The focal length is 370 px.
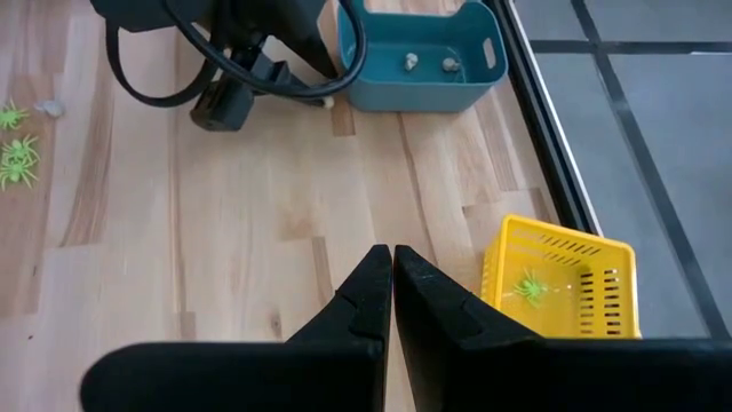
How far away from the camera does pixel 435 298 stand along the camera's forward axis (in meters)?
0.074

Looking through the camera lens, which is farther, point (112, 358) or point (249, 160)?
point (249, 160)

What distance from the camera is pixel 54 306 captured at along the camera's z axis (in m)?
0.276

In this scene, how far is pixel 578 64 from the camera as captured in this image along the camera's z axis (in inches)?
62.82

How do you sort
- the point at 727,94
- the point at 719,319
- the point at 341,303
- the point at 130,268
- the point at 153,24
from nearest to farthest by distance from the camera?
the point at 341,303 < the point at 153,24 < the point at 130,268 < the point at 719,319 < the point at 727,94

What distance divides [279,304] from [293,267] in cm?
3.2

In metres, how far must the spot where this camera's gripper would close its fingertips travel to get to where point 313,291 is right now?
0.211

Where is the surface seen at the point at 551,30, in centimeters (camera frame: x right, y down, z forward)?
(84.0, -77.1, 164.3)

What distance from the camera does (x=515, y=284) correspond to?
329 mm

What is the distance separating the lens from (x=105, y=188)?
0.311 m

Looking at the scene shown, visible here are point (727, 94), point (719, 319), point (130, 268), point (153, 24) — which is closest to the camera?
point (153, 24)

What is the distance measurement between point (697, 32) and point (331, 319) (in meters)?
2.501

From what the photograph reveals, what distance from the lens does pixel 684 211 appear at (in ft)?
4.651

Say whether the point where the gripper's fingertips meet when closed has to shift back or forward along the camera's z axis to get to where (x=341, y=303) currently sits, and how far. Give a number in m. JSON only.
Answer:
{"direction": "back", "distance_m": 0.038}

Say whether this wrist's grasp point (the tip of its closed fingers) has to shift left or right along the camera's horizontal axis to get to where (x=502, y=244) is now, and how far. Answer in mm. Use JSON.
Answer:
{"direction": "right", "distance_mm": 95}

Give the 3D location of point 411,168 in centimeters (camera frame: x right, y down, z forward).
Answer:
(4.6, -3.3, 35.8)

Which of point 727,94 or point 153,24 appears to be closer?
point 153,24

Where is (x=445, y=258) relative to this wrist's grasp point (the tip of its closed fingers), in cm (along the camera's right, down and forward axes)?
(6.3, 3.0, 22.3)

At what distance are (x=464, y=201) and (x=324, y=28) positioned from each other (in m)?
0.238

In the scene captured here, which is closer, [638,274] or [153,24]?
[153,24]

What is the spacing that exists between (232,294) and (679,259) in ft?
5.374

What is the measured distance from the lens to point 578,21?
1688 millimetres

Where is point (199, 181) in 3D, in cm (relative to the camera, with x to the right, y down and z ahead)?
(-14.3, -1.9, 32.5)

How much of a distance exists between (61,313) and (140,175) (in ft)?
0.391

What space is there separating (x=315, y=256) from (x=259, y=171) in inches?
3.67

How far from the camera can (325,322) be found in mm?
64

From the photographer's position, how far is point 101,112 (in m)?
0.334
